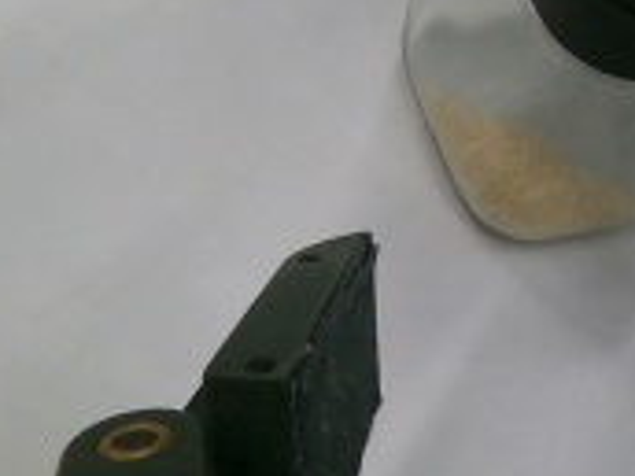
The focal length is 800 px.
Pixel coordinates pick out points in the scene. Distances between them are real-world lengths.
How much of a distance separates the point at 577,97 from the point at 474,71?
28mm

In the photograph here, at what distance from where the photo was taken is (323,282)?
9.2 cm

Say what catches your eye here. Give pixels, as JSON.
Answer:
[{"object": "container", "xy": [585, 83]}]

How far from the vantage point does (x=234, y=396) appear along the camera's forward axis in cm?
7.4

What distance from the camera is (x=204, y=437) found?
0.07 m

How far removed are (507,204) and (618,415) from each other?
0.06 metres

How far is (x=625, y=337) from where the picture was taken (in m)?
0.18

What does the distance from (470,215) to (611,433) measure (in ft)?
0.20

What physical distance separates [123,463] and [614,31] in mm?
99

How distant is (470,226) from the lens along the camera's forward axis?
19.3 centimetres

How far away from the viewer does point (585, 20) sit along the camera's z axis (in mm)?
127

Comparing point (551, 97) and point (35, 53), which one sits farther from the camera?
point (35, 53)

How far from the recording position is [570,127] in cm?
16.9

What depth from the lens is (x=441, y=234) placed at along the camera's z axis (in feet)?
0.63

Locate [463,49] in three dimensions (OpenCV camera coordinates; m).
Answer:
(0.033, -0.042, 0.179)

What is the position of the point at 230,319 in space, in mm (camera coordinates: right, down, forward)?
(-17, 18, 179)

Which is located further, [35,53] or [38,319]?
[35,53]

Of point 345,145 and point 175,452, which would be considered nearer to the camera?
point 175,452
